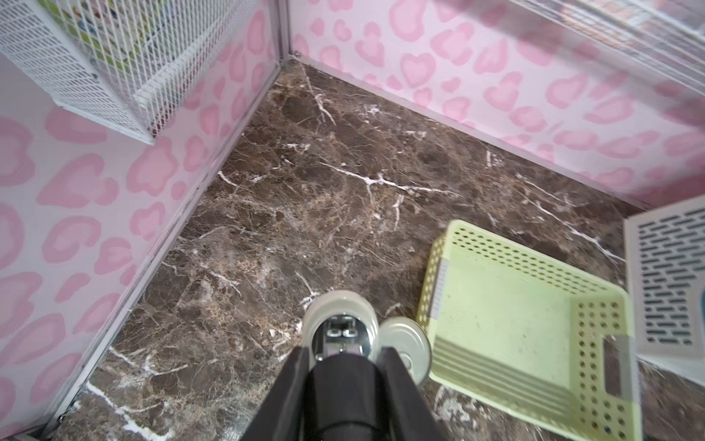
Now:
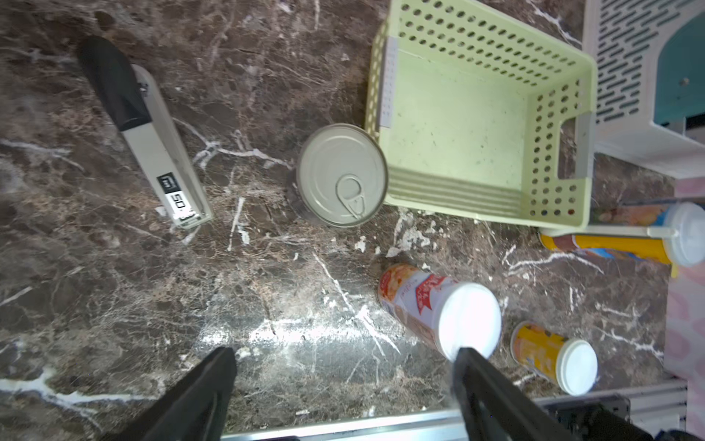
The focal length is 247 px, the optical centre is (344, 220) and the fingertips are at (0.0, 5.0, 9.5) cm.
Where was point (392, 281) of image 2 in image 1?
out of view
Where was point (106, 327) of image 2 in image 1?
[213, 410]
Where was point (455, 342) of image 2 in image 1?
out of view
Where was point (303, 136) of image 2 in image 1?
[373, 299]
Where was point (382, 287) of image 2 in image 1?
out of view
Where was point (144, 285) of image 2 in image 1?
[245, 385]
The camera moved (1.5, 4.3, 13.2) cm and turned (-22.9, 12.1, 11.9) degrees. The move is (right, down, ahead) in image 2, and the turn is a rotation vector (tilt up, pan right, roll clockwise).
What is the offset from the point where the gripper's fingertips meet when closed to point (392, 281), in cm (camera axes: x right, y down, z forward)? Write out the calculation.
Match in image 1: out of view, so can't triangulate
Estimated depth ≈ 28.4 cm
Right of the camera ≈ 5.5 cm
Down from the camera ≈ 6.6 cm
Offset = (right, down, depth) - fingertips = (5.5, 6.6, 28.4) - (0.0, 5.0, 9.5) = (5.5, 1.6, 18.9) cm
Would the fingertips close on that exact spot? no
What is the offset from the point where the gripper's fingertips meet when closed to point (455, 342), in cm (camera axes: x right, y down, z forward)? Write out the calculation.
Match in image 1: out of view, so can't triangulate
Estimated depth ≈ 20.1 cm
Right of the camera ≈ 9.0 cm
Down from the camera ≈ 9.4 cm
Offset = (right, down, depth) - fingertips = (9.0, 9.4, 20.1) - (0.0, 5.0, 9.5) = (9.0, 4.4, 10.6) cm
Would the fingertips close on that exact spot? no
